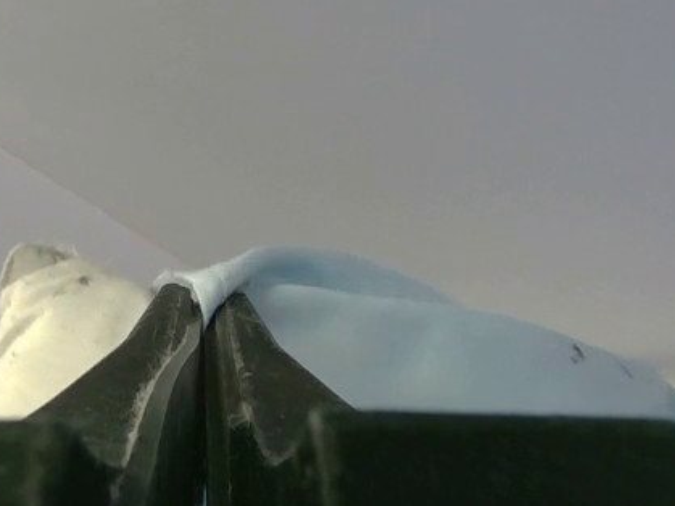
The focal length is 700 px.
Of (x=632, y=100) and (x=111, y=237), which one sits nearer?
(x=632, y=100)

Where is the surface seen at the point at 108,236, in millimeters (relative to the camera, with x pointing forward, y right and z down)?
(885, -301, -22)

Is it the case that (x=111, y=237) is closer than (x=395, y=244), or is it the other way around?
(x=395, y=244)

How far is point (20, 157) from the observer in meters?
0.848

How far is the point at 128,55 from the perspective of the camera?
0.595m

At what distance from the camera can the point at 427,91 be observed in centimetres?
51.1

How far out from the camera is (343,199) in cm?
67.1

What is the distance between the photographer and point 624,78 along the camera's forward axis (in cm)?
44.6

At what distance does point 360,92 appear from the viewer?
1.754 ft

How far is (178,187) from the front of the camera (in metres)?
0.770

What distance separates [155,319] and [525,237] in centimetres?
54.0

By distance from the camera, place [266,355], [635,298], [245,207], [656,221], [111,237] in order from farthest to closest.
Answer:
[111,237] > [245,207] > [635,298] > [656,221] > [266,355]

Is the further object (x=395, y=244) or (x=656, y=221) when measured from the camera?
(x=395, y=244)

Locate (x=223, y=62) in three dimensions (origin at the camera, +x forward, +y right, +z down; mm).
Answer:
(559, -94, -156)

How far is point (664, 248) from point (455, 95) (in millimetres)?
201

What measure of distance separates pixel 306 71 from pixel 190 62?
0.108 m

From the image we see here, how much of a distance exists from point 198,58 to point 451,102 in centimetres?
21.0

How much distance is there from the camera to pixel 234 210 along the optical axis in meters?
0.771

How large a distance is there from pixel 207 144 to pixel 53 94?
179 mm

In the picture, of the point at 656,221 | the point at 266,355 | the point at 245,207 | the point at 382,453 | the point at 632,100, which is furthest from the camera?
the point at 245,207

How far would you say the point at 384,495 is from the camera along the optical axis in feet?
0.107

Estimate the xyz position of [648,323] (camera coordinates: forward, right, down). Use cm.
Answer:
(66.2, 26.4, 5.9)
